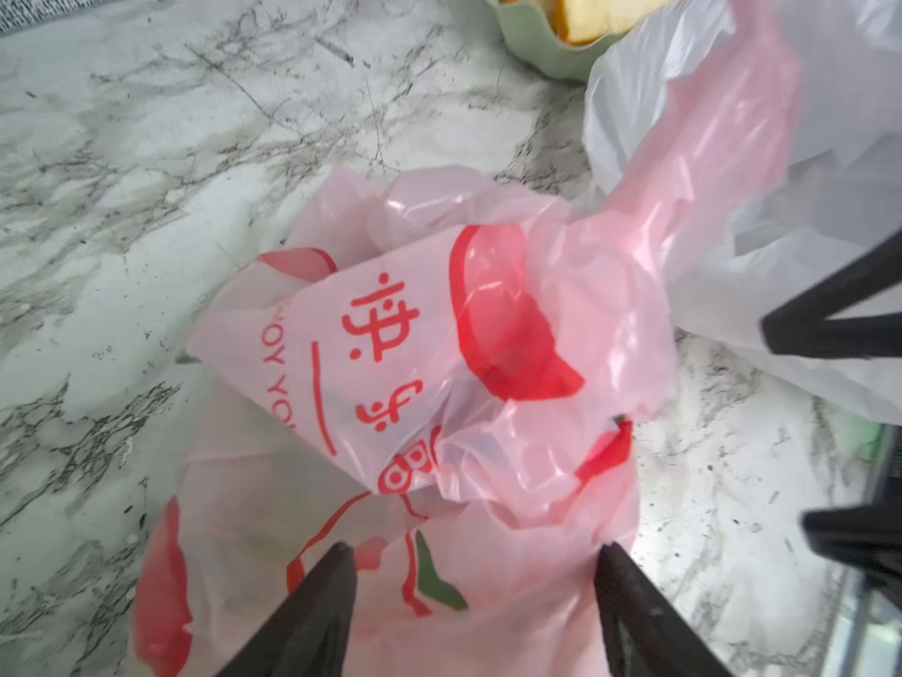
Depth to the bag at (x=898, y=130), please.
0.246 m

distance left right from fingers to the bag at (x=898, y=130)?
0.280 m to the right

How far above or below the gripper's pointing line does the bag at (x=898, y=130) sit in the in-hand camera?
0.094 m up

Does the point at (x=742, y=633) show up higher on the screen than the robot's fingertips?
no

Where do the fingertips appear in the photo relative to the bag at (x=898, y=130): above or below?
below

